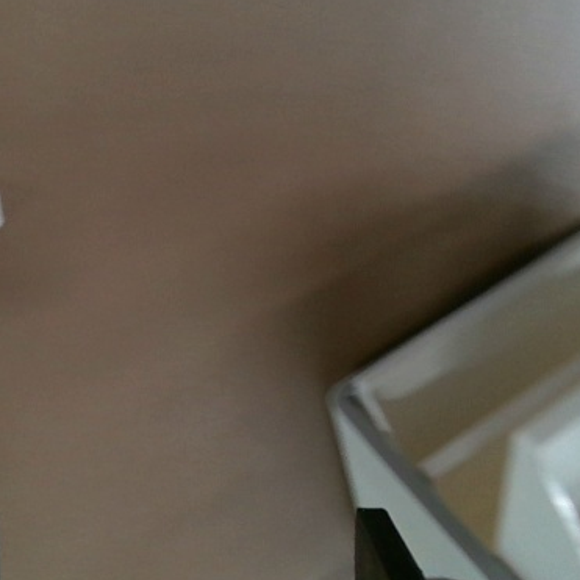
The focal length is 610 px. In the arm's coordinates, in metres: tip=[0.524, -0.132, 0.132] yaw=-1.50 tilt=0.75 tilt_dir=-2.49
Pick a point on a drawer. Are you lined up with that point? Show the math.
Drawer: at (465, 413)
Where the gripper would land if lowered straight down: (42, 255)
Error right in the picture ≈ 0.245 m
Error up in the picture ≈ -0.186 m
Picture right, in the arm's axes = (cos(yaw), sin(yaw)) = (cos(-1.50), sin(-1.50)) = (0.071, -0.997)
Picture up, in the arm's axes = (-sin(yaw), cos(yaw)) = (0.997, 0.071)
Move = error right × picture right + error up × picture up = 0.245 × (0.071, -0.997) + (-0.186) × (0.997, 0.071) = (-0.168, -0.257) m
Goal = tip + move = (0.524, -0.132) + (-0.168, -0.257) = (0.356, -0.389) m
Distance to move = √((-0.168)² + (-0.257)²) = 0.307 m
Lined up (within 0.02 m)? 0.307 ≥ 0.02, so no
